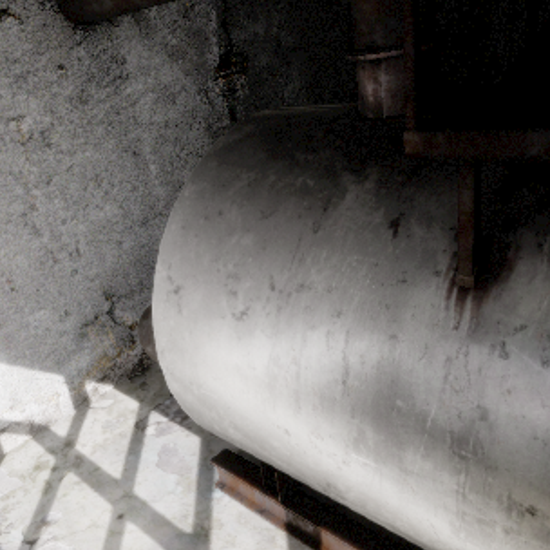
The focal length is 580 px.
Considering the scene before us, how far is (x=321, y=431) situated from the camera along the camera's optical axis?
13.6 feet

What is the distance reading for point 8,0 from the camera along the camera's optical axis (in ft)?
20.6

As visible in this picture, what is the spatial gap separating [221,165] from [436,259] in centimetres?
222

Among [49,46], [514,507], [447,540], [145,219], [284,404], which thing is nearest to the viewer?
[514,507]

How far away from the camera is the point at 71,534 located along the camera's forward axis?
19.1ft

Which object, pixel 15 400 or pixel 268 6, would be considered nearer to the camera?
pixel 15 400

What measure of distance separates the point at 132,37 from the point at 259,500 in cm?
600

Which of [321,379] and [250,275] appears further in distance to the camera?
[250,275]

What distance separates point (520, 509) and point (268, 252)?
222 cm

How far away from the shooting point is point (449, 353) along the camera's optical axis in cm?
343

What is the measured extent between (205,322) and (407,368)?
1.76m

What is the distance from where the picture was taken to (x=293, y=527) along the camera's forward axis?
5.71m

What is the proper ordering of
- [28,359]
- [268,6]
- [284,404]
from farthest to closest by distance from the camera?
[268,6], [28,359], [284,404]

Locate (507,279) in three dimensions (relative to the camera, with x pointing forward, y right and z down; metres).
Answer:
(3.33, 1.20, 0.03)

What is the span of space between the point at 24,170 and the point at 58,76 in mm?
1240

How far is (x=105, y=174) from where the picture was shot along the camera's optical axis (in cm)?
765

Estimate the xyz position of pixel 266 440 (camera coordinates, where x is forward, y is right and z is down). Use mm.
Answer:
(4737, -88, 1360)

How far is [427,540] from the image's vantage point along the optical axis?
4.07m

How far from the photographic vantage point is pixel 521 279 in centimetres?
329

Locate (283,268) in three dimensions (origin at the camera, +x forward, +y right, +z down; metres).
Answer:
(4.22, 0.03, -0.04)

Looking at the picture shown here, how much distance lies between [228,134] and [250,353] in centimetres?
216

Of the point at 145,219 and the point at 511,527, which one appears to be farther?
the point at 145,219

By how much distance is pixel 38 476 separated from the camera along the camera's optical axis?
21.9 ft
